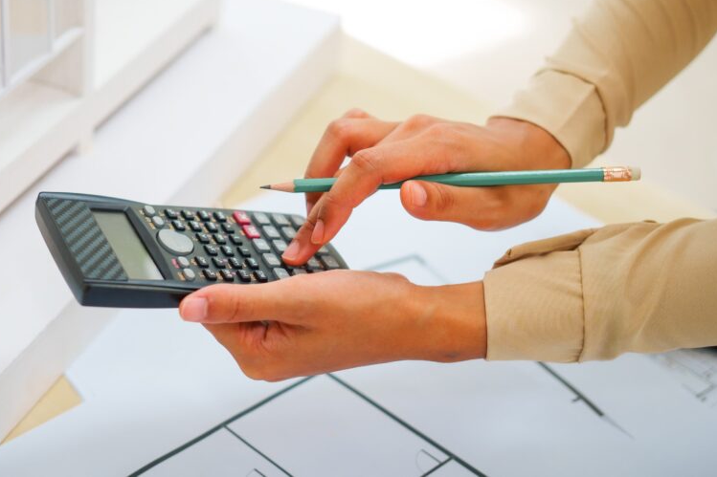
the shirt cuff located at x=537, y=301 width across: 0.059 m.
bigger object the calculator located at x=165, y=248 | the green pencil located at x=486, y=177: The green pencil.
